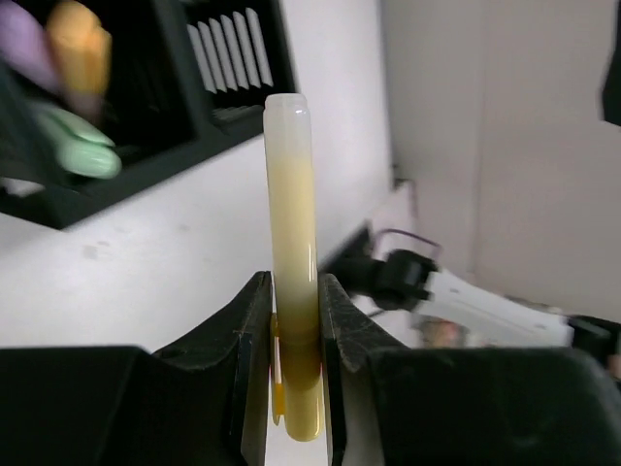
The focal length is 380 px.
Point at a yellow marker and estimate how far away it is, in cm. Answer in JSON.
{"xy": [296, 356], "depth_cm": 12.3}
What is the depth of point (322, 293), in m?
0.12
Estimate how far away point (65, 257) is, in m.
0.29
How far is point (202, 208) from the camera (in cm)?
38.9
